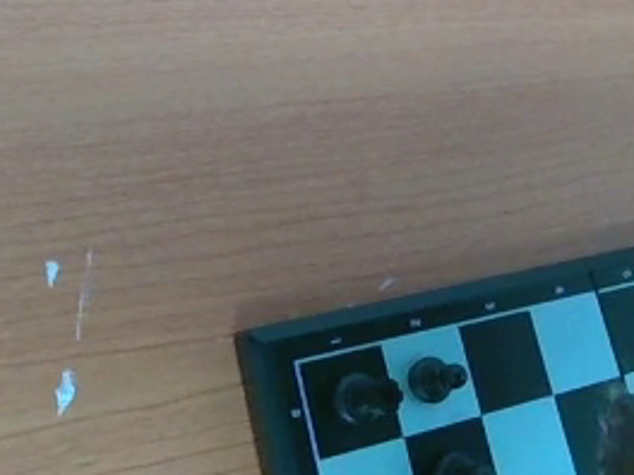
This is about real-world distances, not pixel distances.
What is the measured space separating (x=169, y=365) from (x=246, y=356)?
0.085 feet

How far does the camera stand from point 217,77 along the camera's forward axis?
1.142 ft

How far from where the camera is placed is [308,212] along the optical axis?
0.351 m

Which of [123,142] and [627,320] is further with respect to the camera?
[627,320]

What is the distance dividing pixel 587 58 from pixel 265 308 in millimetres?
190

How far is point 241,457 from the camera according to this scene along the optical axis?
325mm

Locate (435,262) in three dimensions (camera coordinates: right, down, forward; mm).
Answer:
(45, 9, 367)

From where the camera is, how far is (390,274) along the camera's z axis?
1.177 ft

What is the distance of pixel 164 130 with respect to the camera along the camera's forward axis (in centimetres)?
33.6

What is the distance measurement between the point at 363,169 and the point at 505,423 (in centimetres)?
10.5

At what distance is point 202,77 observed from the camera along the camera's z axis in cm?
34.6

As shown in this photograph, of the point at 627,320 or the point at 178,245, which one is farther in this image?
the point at 627,320

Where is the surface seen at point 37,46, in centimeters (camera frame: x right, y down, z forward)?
(-9.9, -6.8, 32.5)

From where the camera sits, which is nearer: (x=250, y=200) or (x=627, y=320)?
(x=250, y=200)

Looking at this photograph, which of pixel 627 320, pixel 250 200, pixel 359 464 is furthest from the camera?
pixel 627 320

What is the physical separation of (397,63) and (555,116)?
7.6cm

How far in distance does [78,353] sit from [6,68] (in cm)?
10.1

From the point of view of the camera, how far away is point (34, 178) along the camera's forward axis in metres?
0.316

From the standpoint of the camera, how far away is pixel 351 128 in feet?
1.198

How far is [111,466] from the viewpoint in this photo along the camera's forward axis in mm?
309

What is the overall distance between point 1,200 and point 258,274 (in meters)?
0.092

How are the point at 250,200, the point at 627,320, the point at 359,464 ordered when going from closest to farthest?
the point at 359,464 → the point at 250,200 → the point at 627,320

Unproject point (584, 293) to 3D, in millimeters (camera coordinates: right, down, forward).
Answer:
(103, 21, 370)
